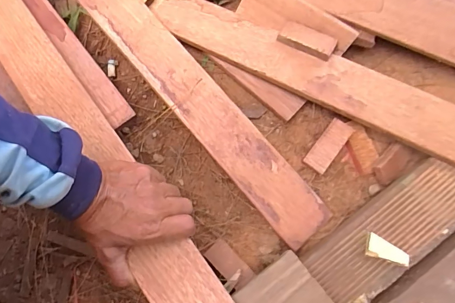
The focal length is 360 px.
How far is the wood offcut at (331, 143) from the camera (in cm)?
43.0
